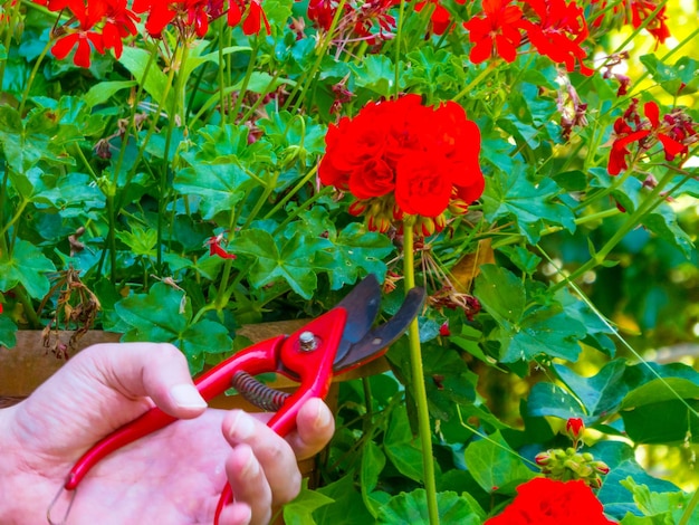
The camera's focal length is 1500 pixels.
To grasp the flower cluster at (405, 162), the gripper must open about 8 cm.
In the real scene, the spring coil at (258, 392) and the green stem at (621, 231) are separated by 28 cm, point to point.
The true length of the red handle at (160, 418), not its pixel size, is 13 cm.
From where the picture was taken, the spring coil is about 72 cm away.
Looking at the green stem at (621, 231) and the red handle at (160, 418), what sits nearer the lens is the red handle.
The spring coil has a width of 1 cm.
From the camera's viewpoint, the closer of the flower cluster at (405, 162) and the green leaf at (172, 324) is the flower cluster.
